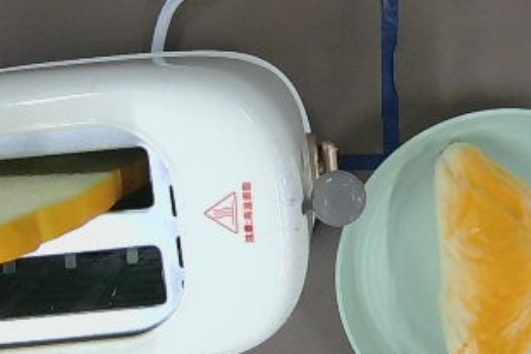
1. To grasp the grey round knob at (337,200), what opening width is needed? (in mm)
23 mm
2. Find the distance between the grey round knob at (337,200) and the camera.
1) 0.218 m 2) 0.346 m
2) 0.346 m
